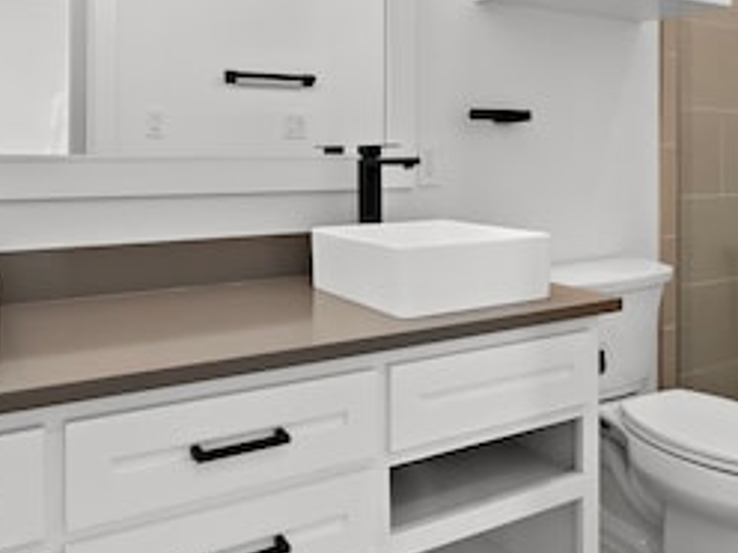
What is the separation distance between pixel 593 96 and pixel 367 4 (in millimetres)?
802

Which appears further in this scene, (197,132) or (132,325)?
(197,132)

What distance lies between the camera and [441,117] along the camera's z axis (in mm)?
1967

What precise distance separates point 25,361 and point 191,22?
0.83 metres

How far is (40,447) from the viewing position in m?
1.04

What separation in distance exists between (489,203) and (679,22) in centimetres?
95

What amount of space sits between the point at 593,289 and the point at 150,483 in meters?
1.31

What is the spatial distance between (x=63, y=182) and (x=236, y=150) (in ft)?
1.21

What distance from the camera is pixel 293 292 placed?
1611 mm

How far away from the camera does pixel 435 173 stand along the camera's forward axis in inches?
77.6

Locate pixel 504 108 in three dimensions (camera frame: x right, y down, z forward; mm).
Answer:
(366, -465, 2072)

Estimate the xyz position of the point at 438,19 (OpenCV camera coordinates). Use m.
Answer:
(0.18, -0.67, 1.93)

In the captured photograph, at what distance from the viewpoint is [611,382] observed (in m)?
2.13

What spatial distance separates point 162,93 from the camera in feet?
5.23

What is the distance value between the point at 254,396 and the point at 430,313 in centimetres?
35

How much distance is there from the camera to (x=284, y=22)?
67.3 inches

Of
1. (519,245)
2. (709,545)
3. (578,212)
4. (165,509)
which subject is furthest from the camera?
(578,212)

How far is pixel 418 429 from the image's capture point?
1354mm

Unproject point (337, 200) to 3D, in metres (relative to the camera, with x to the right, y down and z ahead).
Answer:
(-0.07, -0.19, 1.84)

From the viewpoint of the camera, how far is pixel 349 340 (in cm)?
123

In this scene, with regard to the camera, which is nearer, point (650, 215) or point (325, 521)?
point (325, 521)

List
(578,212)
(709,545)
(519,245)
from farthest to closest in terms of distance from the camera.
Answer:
(578,212)
(709,545)
(519,245)

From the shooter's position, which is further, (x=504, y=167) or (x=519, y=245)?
(x=504, y=167)
